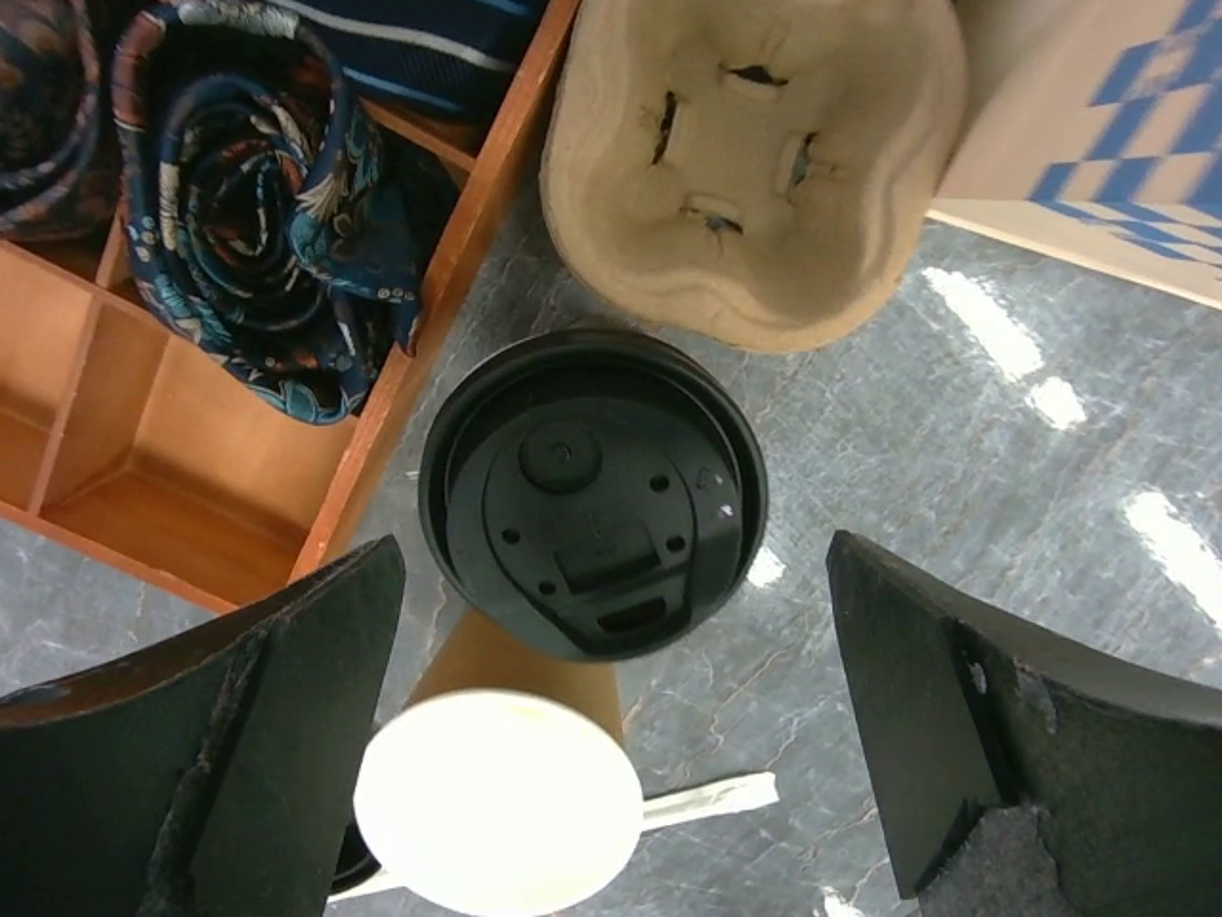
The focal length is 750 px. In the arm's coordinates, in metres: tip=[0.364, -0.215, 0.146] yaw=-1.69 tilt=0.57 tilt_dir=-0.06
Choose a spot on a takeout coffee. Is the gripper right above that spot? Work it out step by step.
Takeout coffee: pixel (594, 493)
Spot straight below the gripper: (620, 503)
Gap right in the image ~ -0.006 m
Gap up in the image ~ 0.002 m
Image right, in the arm's axes = (cos(yaw), sin(yaw)) = (cos(-1.69), sin(-1.69)) = (-0.119, -0.993)
Image up, in the arm's axes = (-sin(yaw), cos(yaw)) = (0.993, -0.119)
Move = gap right * image right + gap up * image up = -0.006 * (-0.119, -0.993) + 0.002 * (0.993, -0.119) = (0.003, 0.006) m
Goal = tip + move = (0.364, -0.215) + (0.003, 0.006) = (0.367, -0.209) m
Length of the move = sqrt(0.003**2 + 0.006**2) = 0.007 m
Lined up (within 0.02 m)? 0.007 < 0.02, so yes
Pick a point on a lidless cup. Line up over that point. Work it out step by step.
Lidless cup: pixel (501, 799)
Spot straight below the gripper: (620, 503)
Gap right in the image ~ -0.038 m
Gap up in the image ~ -0.102 m
Image right, in the arm's axes = (cos(yaw), sin(yaw)) = (cos(-1.69), sin(-1.69)) = (-0.119, -0.993)
Image up, in the arm's axes = (-sin(yaw), cos(yaw)) = (0.993, -0.119)
Move = gap right * image right + gap up * image up = -0.038 * (-0.119, -0.993) + (-0.102) * (0.993, -0.119) = (-0.097, 0.050) m
Goal = tip + move = (0.364, -0.215) + (-0.097, 0.050) = (0.267, -0.165) m
Length of the move = sqrt((-0.097)**2 + 0.050**2) = 0.109 m
Already lined up (within 0.02 m)? 0.109 >= 0.02, so no
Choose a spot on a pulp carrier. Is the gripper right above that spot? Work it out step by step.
Pulp carrier: pixel (764, 172)
Spot straight below the gripper: (620, 503)
Gap right in the image ~ 0.042 m
Gap up in the image ~ 0.078 m
Image right, in the arm's axes = (cos(yaw), sin(yaw)) = (cos(-1.69), sin(-1.69)) = (-0.119, -0.993)
Image up, in the arm's axes = (-sin(yaw), cos(yaw)) = (0.993, -0.119)
Move = gap right * image right + gap up * image up = 0.042 * (-0.119, -0.993) + 0.078 * (0.993, -0.119) = (0.072, -0.051) m
Goal = tip + move = (0.364, -0.215) + (0.072, -0.051) = (0.436, -0.266) m
Length of the move = sqrt(0.072**2 + (-0.051)**2) = 0.088 m
Lined up (within 0.02 m)? 0.088 >= 0.02, so no
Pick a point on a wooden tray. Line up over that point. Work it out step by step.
Wooden tray: pixel (115, 518)
Spot straight below the gripper: (620, 503)
Gap right in the image ~ -0.181 m
Gap up in the image ~ -0.034 m
Image right, in the arm's axes = (cos(yaw), sin(yaw)) = (cos(-1.69), sin(-1.69)) = (-0.119, -0.993)
Image up, in the arm's axes = (-sin(yaw), cos(yaw)) = (0.993, -0.119)
Move = gap right * image right + gap up * image up = -0.181 * (-0.119, -0.993) + (-0.034) * (0.993, -0.119) = (-0.012, 0.184) m
Goal = tip + move = (0.364, -0.215) + (-0.012, 0.184) = (0.352, -0.031) m
Length of the move = sqrt((-0.012)**2 + 0.184**2) = 0.184 m
Already lined up (within 0.02 m)? 0.184 >= 0.02, so no
